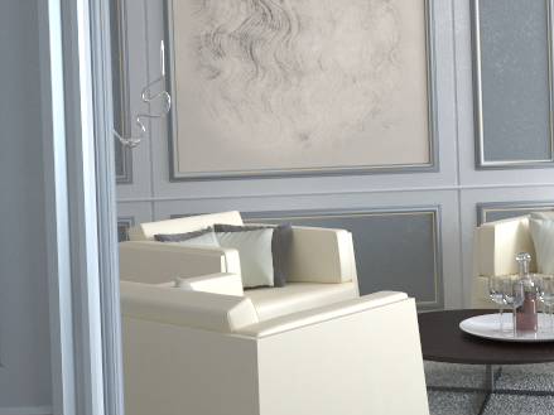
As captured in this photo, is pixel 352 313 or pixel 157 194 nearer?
pixel 352 313

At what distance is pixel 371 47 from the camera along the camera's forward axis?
532cm

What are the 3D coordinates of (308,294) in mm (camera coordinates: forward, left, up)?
(4551, -126, -347)

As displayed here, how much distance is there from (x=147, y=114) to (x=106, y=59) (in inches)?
114

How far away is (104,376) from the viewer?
5.90 feet

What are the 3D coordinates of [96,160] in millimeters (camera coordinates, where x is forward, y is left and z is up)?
(1767, 286, 74)

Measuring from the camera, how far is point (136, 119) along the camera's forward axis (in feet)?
15.7

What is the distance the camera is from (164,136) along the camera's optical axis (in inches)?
209

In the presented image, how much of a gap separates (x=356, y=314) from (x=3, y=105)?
5.12ft

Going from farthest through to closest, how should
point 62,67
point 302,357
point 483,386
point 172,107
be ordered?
point 172,107 → point 483,386 → point 302,357 → point 62,67

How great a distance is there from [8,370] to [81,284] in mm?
168

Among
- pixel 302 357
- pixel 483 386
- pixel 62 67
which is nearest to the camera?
pixel 62 67

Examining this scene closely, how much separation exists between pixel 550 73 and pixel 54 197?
4091 mm

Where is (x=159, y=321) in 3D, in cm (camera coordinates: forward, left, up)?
(301, 31, -30)

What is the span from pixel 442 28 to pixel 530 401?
2.00 meters

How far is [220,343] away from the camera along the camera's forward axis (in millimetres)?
2830

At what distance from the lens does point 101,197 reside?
1.78 metres

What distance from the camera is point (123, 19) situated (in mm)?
5238

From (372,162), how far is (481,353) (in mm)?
1714

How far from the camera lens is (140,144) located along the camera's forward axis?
5.31 m

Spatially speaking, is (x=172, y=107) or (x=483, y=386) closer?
(x=483, y=386)

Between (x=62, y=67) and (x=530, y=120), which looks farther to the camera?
(x=530, y=120)

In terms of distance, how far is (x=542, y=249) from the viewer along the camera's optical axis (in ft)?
15.8
